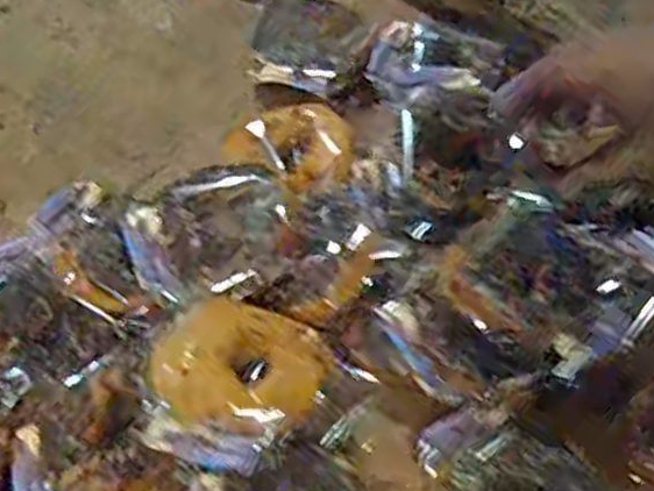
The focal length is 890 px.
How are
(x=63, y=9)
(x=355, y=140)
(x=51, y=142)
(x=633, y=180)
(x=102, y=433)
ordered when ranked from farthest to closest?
(x=63, y=9) > (x=51, y=142) > (x=355, y=140) > (x=633, y=180) > (x=102, y=433)

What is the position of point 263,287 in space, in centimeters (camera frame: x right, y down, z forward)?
(-3.7, 2.5, 53.0)

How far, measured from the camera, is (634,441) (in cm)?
48.5

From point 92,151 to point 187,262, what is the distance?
18.3 cm

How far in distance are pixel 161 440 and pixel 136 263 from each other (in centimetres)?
13.4

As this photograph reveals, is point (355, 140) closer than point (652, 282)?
No

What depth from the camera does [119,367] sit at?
21.09 inches

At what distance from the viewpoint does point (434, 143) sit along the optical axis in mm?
586

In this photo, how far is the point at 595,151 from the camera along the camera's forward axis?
0.575 meters

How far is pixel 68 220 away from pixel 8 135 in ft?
0.513

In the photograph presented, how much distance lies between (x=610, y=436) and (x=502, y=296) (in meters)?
0.101

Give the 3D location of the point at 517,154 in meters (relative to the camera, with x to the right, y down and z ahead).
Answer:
(0.124, -0.060, 0.578)

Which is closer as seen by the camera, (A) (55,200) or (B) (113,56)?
(A) (55,200)

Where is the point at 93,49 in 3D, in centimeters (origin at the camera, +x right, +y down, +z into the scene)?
(-18.8, -15.9, 75.6)

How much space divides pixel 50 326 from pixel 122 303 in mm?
63

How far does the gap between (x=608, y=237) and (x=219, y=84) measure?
0.327 metres

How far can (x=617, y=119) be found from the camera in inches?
22.71

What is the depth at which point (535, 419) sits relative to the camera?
49.5cm

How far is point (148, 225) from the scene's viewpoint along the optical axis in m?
0.557

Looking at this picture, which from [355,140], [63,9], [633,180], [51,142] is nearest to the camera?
[633,180]

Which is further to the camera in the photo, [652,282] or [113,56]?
[113,56]

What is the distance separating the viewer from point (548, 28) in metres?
0.673

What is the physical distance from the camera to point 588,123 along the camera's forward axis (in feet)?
1.893
